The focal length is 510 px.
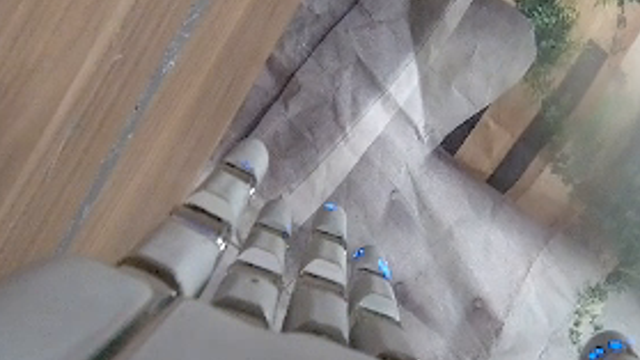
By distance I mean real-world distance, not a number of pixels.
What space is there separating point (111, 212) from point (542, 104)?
0.466m

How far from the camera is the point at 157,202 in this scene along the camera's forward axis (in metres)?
0.489

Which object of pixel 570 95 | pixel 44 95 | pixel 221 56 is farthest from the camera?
pixel 570 95

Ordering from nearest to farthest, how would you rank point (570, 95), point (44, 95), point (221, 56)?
point (44, 95)
point (221, 56)
point (570, 95)

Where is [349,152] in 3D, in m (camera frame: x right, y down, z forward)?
(0.037, -0.028, 0.596)

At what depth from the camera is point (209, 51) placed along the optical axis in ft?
1.328

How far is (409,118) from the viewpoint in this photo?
2.028 ft

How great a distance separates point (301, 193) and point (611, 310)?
415 mm

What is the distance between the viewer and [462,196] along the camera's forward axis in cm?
61.7

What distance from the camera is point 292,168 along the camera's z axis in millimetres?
597

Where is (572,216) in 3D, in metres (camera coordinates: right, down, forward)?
(0.309, 0.042, 0.598)

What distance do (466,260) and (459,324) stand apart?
2.84 inches

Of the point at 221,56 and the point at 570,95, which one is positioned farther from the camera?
the point at 570,95

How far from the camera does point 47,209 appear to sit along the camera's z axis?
0.295 m

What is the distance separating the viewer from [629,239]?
22.89 inches

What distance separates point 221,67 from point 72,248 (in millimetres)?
180

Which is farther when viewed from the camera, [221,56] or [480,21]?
[480,21]

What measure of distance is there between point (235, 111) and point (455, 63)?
26.1 centimetres

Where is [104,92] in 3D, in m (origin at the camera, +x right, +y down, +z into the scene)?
(-0.114, -0.042, 0.289)

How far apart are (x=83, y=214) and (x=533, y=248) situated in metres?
0.504

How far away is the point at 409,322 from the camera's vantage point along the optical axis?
23.48 inches

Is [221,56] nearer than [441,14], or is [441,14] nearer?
[221,56]

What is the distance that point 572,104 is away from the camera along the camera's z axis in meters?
0.576
